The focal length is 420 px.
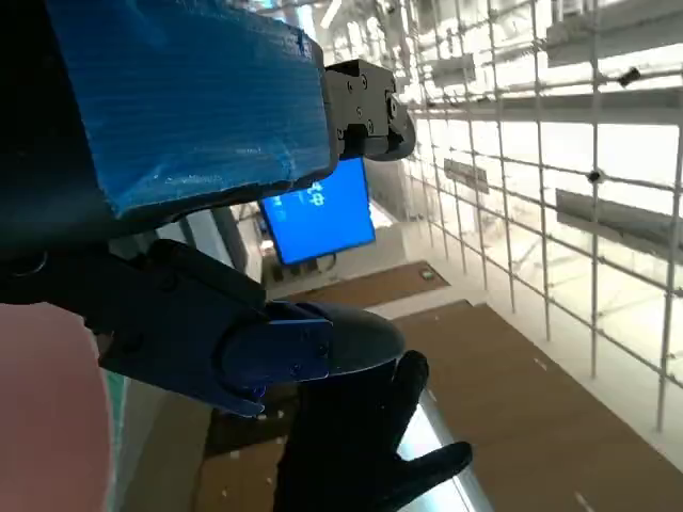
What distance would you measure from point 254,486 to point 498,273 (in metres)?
2.920

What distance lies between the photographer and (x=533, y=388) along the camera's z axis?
2.651 m

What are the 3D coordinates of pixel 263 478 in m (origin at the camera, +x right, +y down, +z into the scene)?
(-0.430, 1.225, 2.316)

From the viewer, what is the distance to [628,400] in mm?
2523

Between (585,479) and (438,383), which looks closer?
(585,479)

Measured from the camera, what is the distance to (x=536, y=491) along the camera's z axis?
2027 millimetres

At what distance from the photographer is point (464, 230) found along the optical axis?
177.03 inches

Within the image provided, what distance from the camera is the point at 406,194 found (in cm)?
514.8

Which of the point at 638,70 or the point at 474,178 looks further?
the point at 474,178

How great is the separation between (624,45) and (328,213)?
2.101 metres

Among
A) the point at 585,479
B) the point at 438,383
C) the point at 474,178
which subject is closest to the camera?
the point at 585,479

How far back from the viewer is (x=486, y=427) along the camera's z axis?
2.428m

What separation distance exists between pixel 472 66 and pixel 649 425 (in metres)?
3.052

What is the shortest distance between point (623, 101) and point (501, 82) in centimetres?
119.6

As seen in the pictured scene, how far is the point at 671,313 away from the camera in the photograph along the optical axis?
2.461m

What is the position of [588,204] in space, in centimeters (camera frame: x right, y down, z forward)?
(173.2, -38.0, 289.8)

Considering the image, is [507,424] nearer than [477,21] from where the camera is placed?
Yes

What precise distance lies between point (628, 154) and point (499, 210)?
1.440 meters

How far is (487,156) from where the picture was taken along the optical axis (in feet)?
12.524

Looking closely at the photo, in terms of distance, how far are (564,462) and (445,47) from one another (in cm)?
361.2

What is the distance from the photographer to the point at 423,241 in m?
5.105

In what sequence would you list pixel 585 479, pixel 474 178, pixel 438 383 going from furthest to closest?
1. pixel 474 178
2. pixel 438 383
3. pixel 585 479

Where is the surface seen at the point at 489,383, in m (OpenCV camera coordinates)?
(0.984, 0.825, 2.753)
